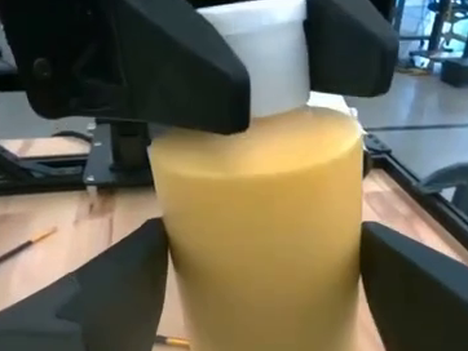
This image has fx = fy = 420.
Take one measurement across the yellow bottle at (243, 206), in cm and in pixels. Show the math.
Real span ≈ 4.4 cm
Opposite edges: (162, 206), (360, 206)
Apparent span = 360 − 162 = 198 px
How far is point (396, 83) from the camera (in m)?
4.015
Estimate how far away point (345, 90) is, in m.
0.085
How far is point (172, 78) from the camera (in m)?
0.077
